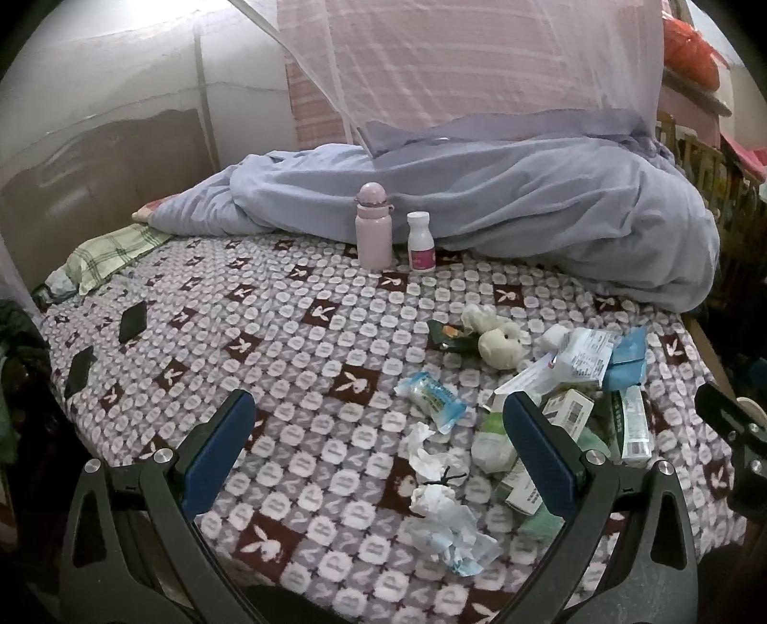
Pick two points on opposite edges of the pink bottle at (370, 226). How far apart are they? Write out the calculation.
True size ≈ 6.6 cm
Edge pixels: (355, 226), (391, 226)
Size in the image = 391 - 355 = 36 px
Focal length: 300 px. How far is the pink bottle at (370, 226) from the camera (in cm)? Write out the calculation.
Depth = focal length * true size / size in the image = 300 * 6.6 / 36 = 55.0 cm
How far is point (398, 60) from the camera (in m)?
0.369
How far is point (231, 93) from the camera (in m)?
1.325
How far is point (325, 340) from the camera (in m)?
0.419
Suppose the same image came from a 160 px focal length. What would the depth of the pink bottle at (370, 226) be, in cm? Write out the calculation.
Depth = focal length * true size / size in the image = 160 * 6.6 / 36 = 29.3 cm
